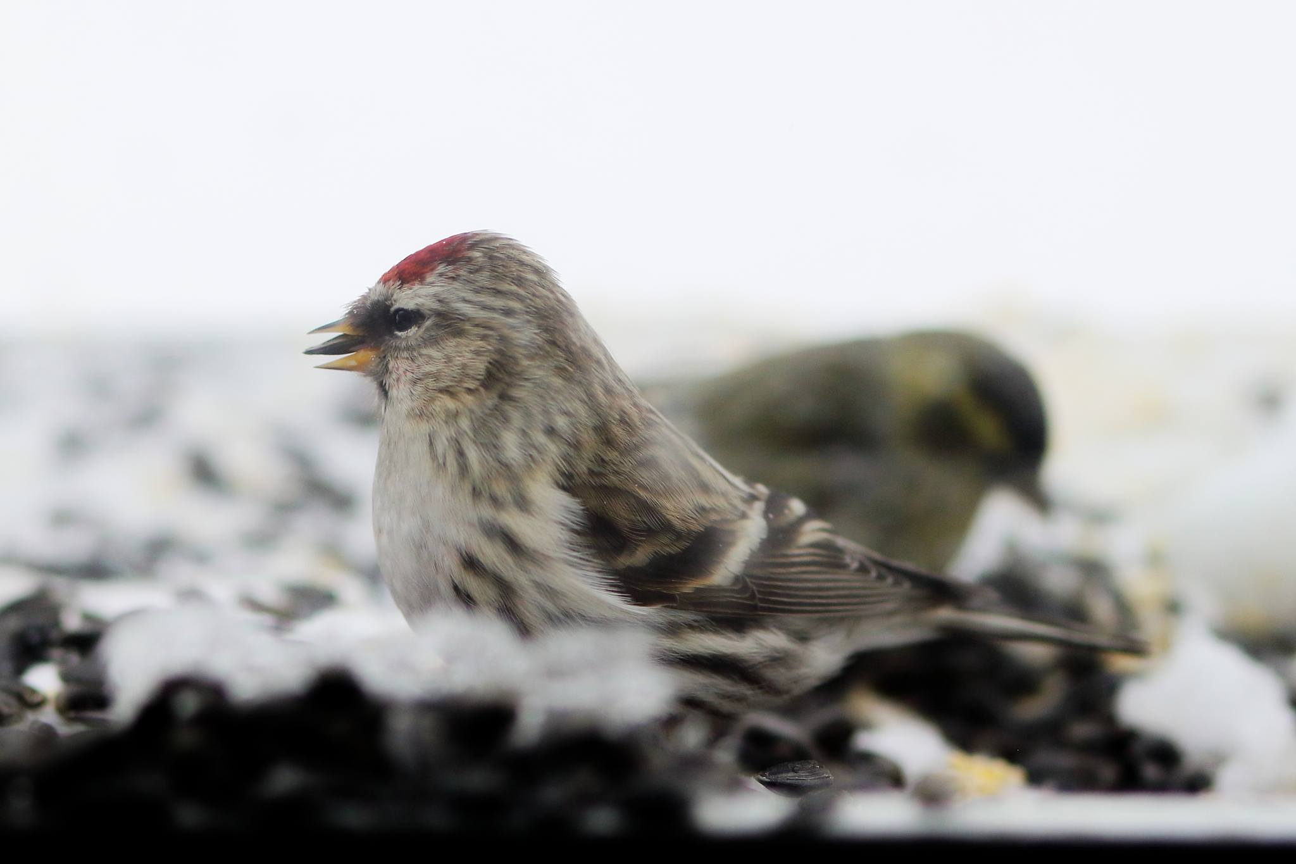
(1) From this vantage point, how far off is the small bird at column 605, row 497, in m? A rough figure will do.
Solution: 0.26 m
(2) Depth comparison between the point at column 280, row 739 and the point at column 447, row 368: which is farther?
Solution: the point at column 447, row 368
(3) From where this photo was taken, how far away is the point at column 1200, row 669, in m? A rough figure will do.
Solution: 0.34 m
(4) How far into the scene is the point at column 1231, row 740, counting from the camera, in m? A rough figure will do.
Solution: 0.32 m
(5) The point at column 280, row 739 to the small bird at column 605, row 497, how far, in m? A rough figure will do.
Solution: 0.07 m
